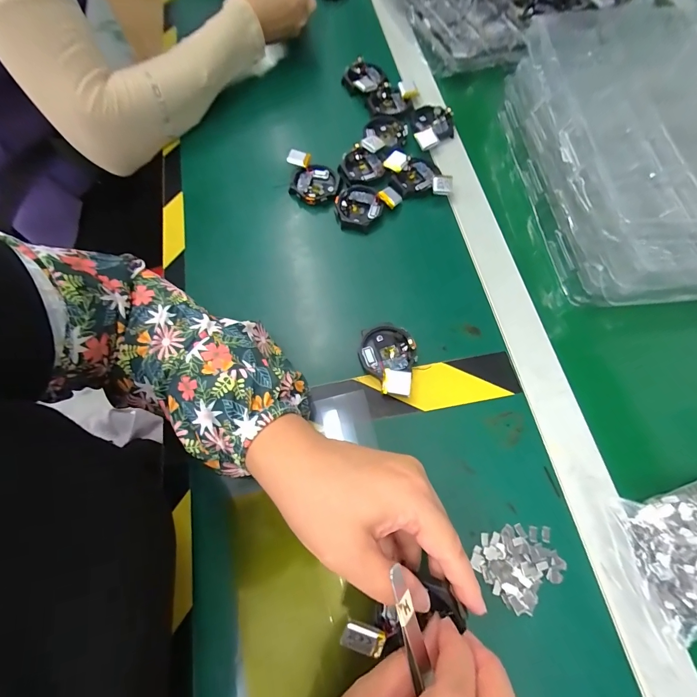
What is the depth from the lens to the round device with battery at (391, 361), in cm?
30.3
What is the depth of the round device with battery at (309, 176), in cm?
37.5
